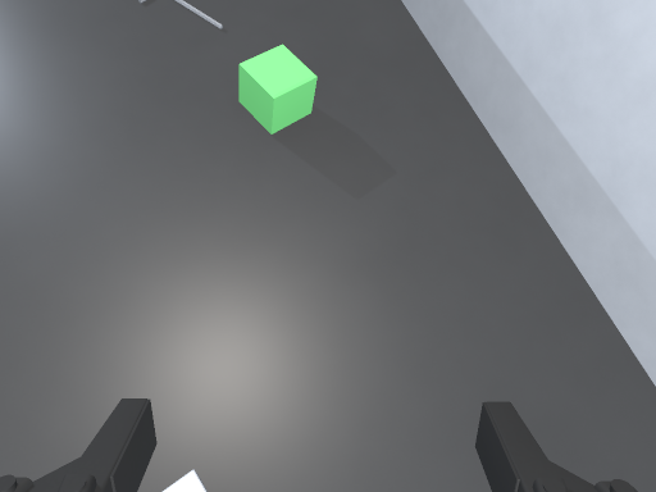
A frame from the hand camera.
nearer to lens (the block at [277, 89] / the hex key at [196, 12]):
The block.
farther object (the surface at [10, 482] | the surface at [10, 73]):
The surface at [10, 73].
depth reading for the surface at [323, 382]:
221 millimetres.
straight-line distance the surface at [10, 482] to the block at [277, 89]:
209 millimetres.
